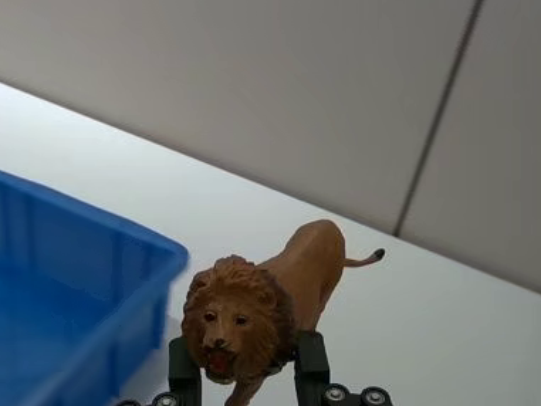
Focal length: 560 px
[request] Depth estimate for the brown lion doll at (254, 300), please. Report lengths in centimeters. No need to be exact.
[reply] 17 cm
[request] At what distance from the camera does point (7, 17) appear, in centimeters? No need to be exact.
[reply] 66 cm
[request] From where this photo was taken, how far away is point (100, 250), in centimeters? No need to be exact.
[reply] 37 cm
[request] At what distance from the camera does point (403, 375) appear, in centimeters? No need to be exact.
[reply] 40 cm
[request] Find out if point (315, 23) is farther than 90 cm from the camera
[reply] No
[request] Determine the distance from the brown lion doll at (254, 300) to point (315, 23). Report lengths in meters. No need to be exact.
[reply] 0.40 m
